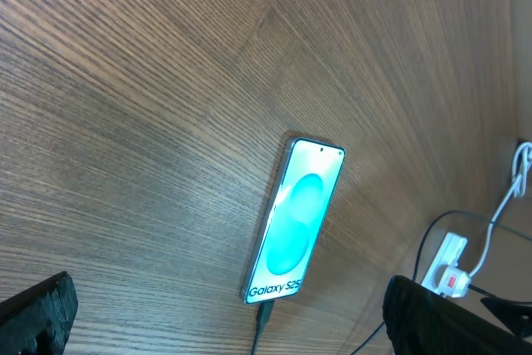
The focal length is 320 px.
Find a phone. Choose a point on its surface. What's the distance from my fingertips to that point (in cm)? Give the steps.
Where the fingertips would meet: pixel (231, 291), depth ≈ 9.5 cm
Phone: pixel (311, 162), depth ≈ 25.7 cm
Ahead = object depth - fingertip depth = 25.7 - 9.5 = 16.2 cm
Right of the fingertips ≈ 6.3 cm
Down from the fingertips ≈ -4.7 cm
Distance = √(ahead² + right² + down²) = √(16.2² + 6.3² + (-4.7)²) = 18.0 cm
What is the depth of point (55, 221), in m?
0.161
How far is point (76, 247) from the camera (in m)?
0.171
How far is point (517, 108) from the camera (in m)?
0.587
